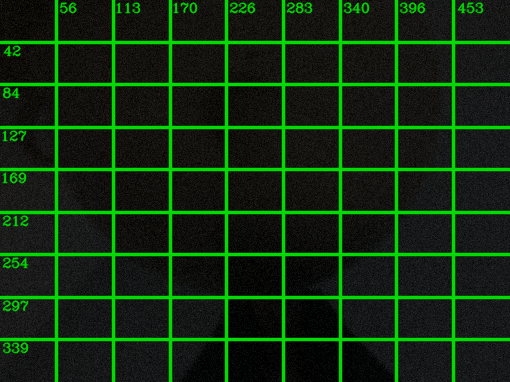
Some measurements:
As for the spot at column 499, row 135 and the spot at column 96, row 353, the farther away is the spot at column 96, row 353.
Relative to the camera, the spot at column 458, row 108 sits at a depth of 337 mm.
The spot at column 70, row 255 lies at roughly 313 mm from the camera.
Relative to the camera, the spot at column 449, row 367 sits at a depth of 350 mm.
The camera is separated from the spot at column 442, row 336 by 351 mm.
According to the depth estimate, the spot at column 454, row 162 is 340 mm from the camera.
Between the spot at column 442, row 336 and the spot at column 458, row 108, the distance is 163 mm.
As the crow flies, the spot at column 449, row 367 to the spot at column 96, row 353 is 281 mm.
